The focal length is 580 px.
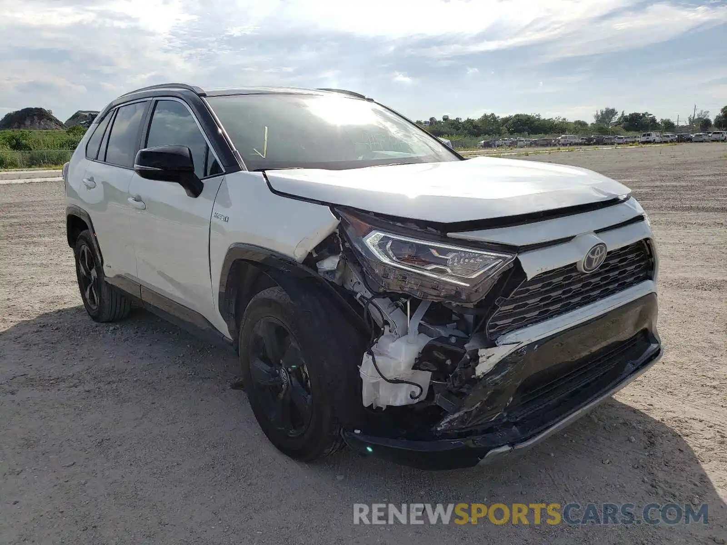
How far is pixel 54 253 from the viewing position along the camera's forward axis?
26.9 feet

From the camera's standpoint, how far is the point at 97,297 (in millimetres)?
5133

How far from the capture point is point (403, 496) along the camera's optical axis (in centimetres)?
268

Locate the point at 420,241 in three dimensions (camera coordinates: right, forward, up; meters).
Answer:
(0.22, 2.25, 0.12)

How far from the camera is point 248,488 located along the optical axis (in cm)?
275

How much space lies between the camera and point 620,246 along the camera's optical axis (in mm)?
2598

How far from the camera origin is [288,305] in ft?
8.58

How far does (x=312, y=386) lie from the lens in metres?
2.54

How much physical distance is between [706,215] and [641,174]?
10.9 metres

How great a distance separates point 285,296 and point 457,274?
858mm

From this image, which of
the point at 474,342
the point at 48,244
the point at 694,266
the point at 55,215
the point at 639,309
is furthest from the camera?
the point at 55,215

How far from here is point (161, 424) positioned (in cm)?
338

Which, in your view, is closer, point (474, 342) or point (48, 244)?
point (474, 342)

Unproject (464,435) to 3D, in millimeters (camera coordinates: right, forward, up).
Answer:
(403, 2305, -651)

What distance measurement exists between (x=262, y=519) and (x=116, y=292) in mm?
2922

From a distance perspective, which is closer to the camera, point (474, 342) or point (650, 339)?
point (474, 342)

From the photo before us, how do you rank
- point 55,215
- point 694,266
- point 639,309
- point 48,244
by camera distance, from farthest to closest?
point 55,215 → point 48,244 → point 694,266 → point 639,309

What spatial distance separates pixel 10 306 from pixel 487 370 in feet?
17.4

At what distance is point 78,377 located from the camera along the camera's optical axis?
13.4 ft

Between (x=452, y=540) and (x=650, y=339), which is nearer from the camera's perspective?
(x=452, y=540)

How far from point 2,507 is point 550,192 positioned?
2.86m

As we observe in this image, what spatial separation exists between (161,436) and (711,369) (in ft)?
11.3

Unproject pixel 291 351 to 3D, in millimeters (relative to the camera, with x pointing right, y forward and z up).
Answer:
(-344, 2764, -377)
